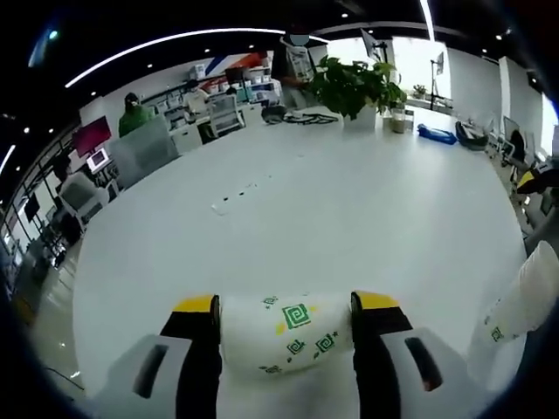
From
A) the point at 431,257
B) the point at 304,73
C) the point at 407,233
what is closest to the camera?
the point at 431,257

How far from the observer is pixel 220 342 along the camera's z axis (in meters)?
0.081

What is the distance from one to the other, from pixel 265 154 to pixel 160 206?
335 millimetres

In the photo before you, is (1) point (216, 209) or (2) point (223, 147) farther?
(2) point (223, 147)

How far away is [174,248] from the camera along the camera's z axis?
10.77 inches

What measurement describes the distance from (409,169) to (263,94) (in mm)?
5767

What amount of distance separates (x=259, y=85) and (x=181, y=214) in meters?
5.838

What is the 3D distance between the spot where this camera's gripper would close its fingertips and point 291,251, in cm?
11.2

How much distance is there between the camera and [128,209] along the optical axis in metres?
0.444

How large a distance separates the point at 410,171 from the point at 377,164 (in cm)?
8.1

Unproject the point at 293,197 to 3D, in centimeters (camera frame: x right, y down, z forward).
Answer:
(1.6, -2.0, 33.1)

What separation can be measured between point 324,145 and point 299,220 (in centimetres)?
33.4

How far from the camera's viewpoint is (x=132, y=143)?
34.75 inches

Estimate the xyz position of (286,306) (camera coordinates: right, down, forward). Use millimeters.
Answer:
(2, 60, 102)

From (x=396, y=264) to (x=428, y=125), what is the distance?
92.2 cm

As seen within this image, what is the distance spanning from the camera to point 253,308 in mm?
100

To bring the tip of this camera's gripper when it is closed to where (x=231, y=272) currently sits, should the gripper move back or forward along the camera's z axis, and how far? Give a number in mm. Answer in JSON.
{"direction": "forward", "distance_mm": 98}

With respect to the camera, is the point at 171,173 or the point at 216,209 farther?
the point at 171,173

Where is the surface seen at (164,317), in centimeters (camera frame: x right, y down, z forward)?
(-15.5, 14.1, 17.2)

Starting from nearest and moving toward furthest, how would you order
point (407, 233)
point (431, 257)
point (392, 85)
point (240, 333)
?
1. point (240, 333)
2. point (431, 257)
3. point (407, 233)
4. point (392, 85)

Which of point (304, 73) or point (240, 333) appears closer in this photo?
point (240, 333)

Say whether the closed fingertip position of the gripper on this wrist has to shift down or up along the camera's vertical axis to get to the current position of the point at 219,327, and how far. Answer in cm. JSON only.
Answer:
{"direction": "down", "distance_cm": 1.9}

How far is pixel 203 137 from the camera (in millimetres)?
2544

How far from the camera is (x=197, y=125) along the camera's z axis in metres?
2.325

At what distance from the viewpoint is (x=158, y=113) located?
130.07 inches

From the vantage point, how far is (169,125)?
12.210ft

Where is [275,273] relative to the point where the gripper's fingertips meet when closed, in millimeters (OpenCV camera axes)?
(-8, 27, 89)
